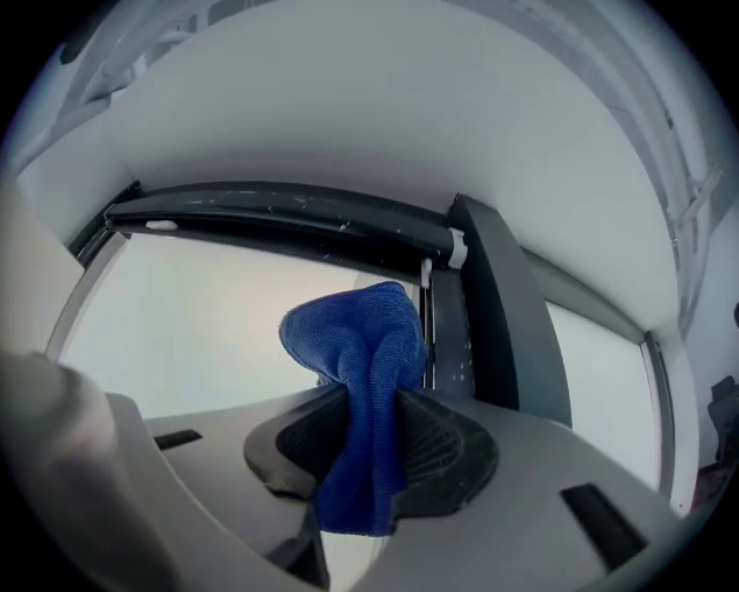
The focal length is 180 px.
1. Of the two, the point at 446,222 and the point at 434,301, which is closest to the camera?
point at 434,301
2. Give me the direct distance from the point at 221,349 to the point at 350,209. I need it in centimeters. No need to be exact. Number only.
23
3. closer one? the point at 229,220 / the point at 324,174
point at 229,220
4. Range to the point at 350,209? I need it in centimeters. No need to be exact. Number only.
17
5. distance from the point at 219,342 to the point at 434,301? I need it in centimeters. No need to be exact. Number only.
26
6. Camera-to-point at 219,342 range? I need it in centimeters. No need to be exact. Number only.
19
7. What's the distance between the point at 229,220 and the point at 324,174? I need it in centimeters. No need to be exact. Number only.
17
8. What distance is the point at 221,349 from the camera at? I need it in centimeters. No need to be exact. Number only.
18
